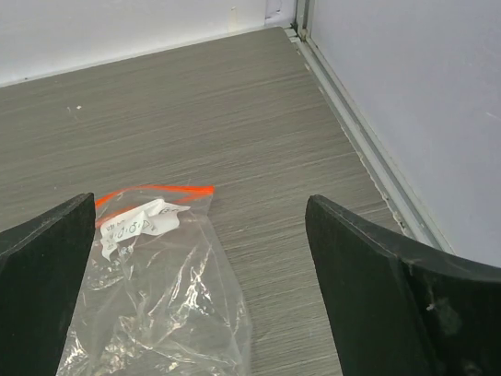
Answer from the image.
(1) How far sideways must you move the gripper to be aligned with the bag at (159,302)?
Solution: 1.8in to the left.
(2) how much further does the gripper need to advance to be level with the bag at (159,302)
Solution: ~2.0in.
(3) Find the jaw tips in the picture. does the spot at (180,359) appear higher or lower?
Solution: Lower.
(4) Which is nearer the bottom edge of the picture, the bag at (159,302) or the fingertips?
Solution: The bag at (159,302).
